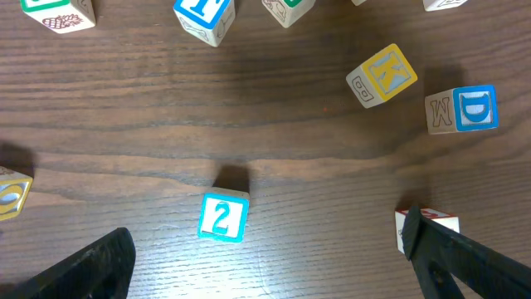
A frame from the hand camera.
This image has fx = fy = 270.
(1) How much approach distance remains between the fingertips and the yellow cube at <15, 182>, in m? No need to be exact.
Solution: 0.08 m
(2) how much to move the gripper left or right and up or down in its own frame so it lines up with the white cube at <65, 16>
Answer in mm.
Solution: Left: 134 mm / up: 77 mm
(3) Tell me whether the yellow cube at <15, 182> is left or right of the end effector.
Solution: Left
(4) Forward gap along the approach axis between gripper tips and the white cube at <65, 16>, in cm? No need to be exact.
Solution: 13 cm
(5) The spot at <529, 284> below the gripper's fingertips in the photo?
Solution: Yes
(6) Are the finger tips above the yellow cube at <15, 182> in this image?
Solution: No
